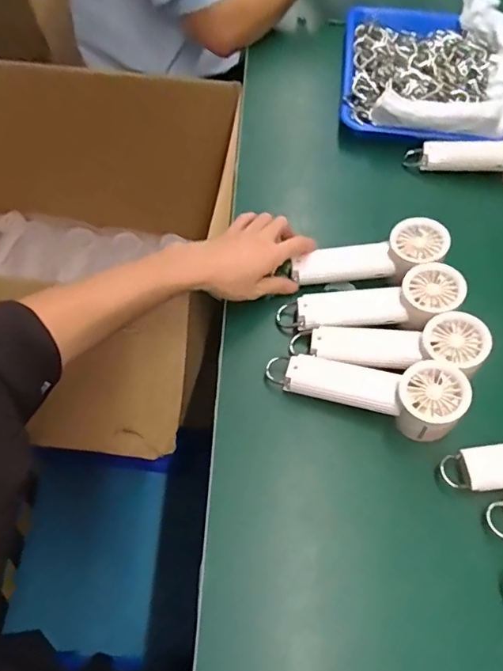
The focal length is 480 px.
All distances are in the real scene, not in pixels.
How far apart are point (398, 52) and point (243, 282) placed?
556 mm

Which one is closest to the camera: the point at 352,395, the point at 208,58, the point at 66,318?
the point at 66,318

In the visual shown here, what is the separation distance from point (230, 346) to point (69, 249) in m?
0.730

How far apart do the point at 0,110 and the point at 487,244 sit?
1.018 m

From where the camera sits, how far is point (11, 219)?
1.124 metres

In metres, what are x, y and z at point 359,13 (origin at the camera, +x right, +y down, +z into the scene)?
(0.184, -0.540, 0.884)

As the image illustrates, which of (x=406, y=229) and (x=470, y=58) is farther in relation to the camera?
(x=470, y=58)

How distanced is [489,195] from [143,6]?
0.800 meters

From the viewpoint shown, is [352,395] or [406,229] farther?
[406,229]

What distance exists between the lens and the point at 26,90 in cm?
109.9

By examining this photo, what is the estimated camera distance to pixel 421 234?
21.94 inches

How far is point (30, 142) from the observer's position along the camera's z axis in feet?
3.888

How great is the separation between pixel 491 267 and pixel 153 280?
0.450 metres

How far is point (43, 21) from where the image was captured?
1678mm

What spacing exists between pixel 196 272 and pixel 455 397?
272 millimetres

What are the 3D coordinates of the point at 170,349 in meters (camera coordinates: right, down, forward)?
(-0.100, 0.021, 0.594)

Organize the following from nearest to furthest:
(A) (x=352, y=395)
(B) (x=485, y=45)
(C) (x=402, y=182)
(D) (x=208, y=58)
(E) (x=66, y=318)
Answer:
1. (E) (x=66, y=318)
2. (A) (x=352, y=395)
3. (C) (x=402, y=182)
4. (B) (x=485, y=45)
5. (D) (x=208, y=58)

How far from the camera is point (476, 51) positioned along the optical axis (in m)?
0.800

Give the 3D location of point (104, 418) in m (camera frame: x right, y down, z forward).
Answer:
(-0.189, 0.111, 0.606)

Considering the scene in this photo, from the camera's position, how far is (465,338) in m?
0.486

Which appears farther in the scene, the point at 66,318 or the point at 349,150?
the point at 349,150

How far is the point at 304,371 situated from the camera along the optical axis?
0.495 m

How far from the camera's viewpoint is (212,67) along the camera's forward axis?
1064mm
